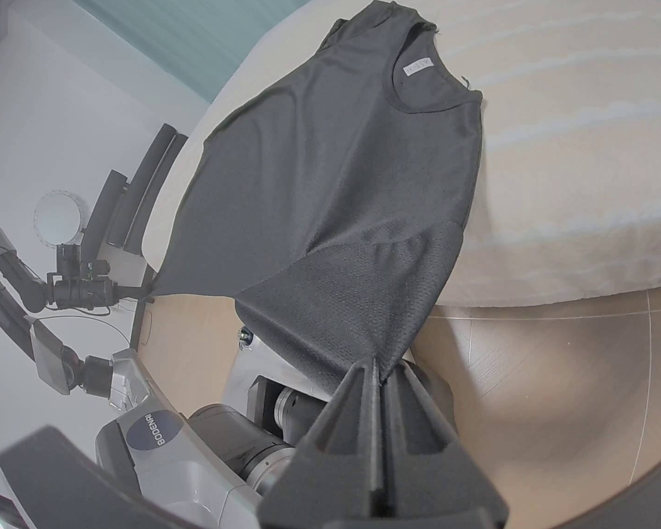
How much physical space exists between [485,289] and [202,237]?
418mm

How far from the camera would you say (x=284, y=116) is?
334 mm

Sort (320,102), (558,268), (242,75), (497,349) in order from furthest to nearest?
(242,75) > (497,349) > (320,102) > (558,268)

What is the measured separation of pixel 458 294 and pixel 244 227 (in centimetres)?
27.9

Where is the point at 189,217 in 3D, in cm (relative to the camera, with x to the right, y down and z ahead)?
(-29.0, -8.8, 45.7)

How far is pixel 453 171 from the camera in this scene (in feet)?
0.467

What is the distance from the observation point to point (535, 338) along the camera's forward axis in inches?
14.59

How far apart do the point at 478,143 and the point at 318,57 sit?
38.9 centimetres

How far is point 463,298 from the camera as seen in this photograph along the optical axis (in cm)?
27.4

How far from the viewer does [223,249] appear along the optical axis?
32.3 centimetres

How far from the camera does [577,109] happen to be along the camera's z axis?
90mm

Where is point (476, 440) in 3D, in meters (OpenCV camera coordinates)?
(0.283, 0.379, 0.384)

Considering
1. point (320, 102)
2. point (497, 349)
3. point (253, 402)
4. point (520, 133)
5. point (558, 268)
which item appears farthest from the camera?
point (253, 402)

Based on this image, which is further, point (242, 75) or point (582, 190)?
point (242, 75)

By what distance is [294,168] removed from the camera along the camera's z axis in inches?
10.43

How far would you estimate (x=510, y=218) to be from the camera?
129mm

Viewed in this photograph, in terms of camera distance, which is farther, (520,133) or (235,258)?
(235,258)

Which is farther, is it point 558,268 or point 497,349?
point 497,349

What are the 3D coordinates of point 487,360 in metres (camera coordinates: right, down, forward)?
(0.322, 0.213, 0.426)

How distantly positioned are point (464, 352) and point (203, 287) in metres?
0.515

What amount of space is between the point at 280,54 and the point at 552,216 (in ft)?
2.646

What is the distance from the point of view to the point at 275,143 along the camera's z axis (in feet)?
1.055

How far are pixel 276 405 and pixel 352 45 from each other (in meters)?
0.693
